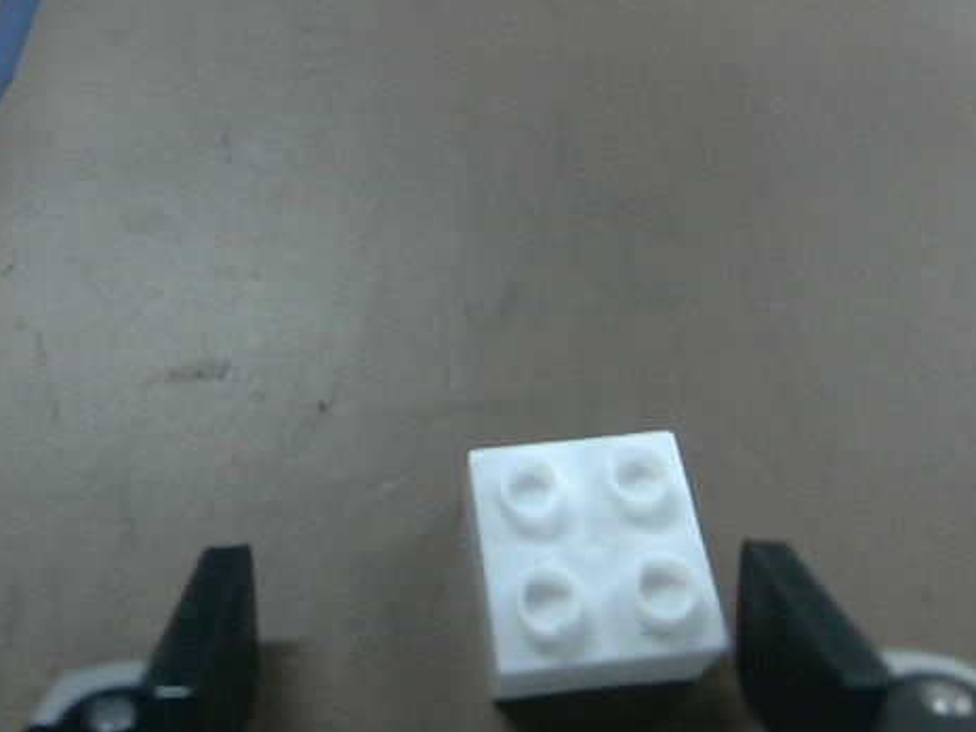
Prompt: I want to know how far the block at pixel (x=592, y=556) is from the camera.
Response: 13.7 centimetres

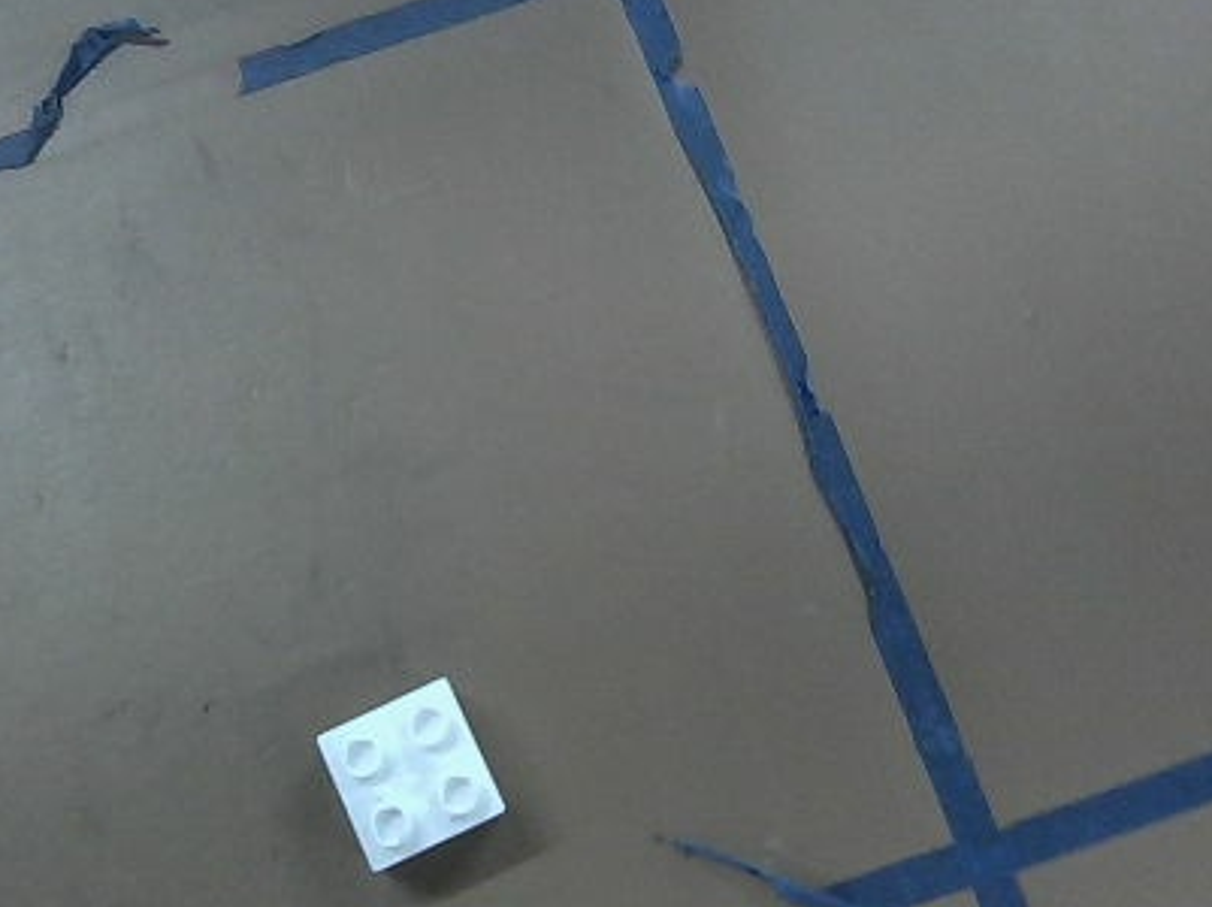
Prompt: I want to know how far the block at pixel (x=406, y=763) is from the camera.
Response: 30.4 centimetres

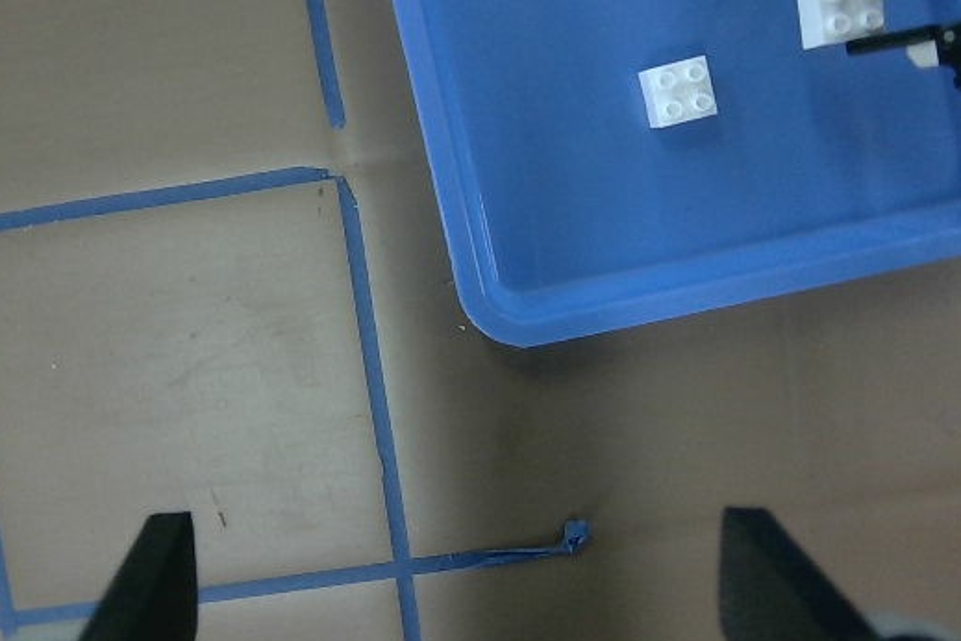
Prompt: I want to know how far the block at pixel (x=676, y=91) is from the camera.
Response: 46.2 centimetres

